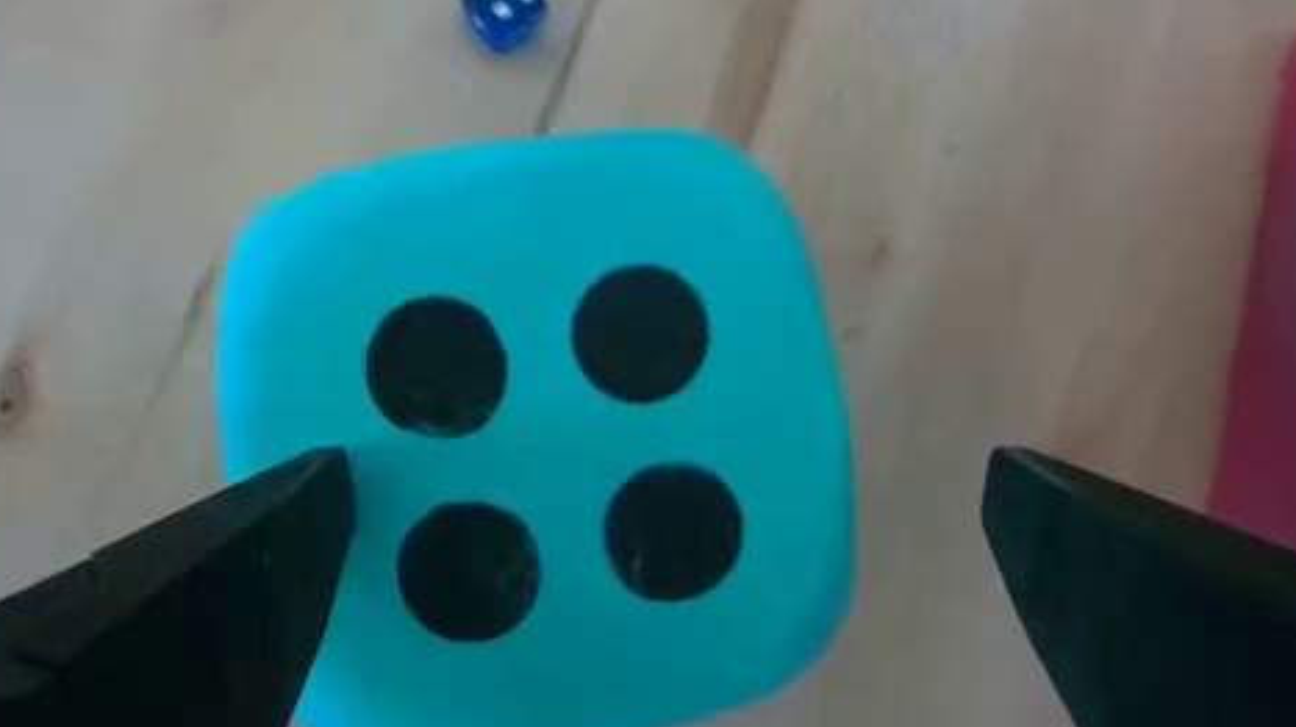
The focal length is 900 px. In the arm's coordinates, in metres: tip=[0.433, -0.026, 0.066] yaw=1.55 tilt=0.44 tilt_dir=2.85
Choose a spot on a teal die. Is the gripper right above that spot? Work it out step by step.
Teal die: at (523, 320)
Spot straight below the gripper: (661, 476)
Gap right in the picture: about -0.018 m
Gap up in the picture: about 0.021 m
Picture right, in the arm's axes = (cos(yaw), sin(yaw)) = (cos(1.55), sin(1.55)) = (0.021, 1.000)
Picture up, in the arm's axes = (-sin(yaw), cos(yaw)) = (-1.000, 0.021)
Move = gap right * picture right + gap up * picture up = -0.018 * (0.021, 1.000) + 0.021 * (-1.000, 0.021) = (-0.021, -0.018) m
New position = tip + move = (0.433, -0.026) + (-0.021, -0.018) = (0.412, -0.044) m
Distance to move = sqrt((-0.021)^2 + (-0.018)^2) = 0.028 m
Lined up (within 0.02 m)? 0.028 >= 0.02, so no
